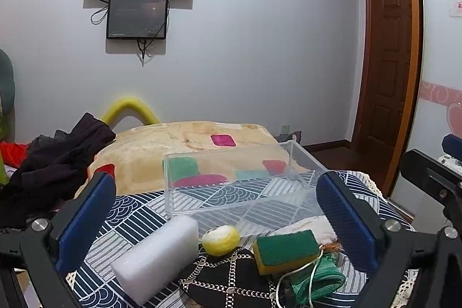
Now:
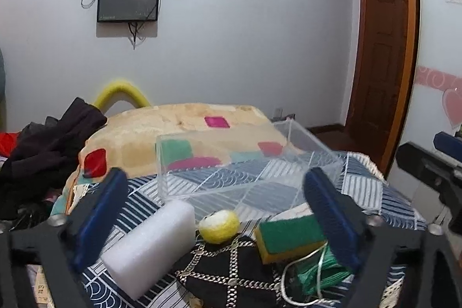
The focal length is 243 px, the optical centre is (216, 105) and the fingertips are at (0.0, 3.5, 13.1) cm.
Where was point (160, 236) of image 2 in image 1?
[166, 248]
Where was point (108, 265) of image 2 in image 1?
[117, 273]
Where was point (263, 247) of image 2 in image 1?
[260, 259]
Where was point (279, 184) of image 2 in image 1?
[279, 202]
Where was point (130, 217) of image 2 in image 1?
[138, 230]
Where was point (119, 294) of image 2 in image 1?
[126, 300]
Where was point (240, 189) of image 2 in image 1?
[242, 206]
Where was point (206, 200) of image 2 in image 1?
[210, 216]
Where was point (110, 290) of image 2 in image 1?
[117, 296]
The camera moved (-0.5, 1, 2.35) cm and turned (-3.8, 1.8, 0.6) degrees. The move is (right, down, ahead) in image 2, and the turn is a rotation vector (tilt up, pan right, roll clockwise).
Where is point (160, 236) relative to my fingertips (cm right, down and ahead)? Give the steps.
In image 1: (166, 248)
Lens distortion: too large to triangulate
Depth ~ 20.6 cm
Right of the camera ~ -5.5 cm
Down from the camera ~ 12.8 cm
From the fingertips = (right, down, depth) - fingertips = (-5.5, 12.8, 20.6) - (0.0, 3.5, 13.1) = (-5.5, 9.3, 7.5) cm
Between the fingers? no
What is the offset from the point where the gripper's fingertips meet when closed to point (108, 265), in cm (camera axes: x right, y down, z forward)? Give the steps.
In image 1: (117, 273)
Lens distortion: too large to triangulate
Depth ~ 16.3 cm
Right of the camera ~ -9.6 cm
Down from the camera ~ 14.1 cm
From the fingertips = (right, down, depth) - fingertips = (-9.6, 14.1, 16.3) - (0.0, 3.5, 13.1) = (-9.6, 10.6, 3.2) cm
Between the fingers? no
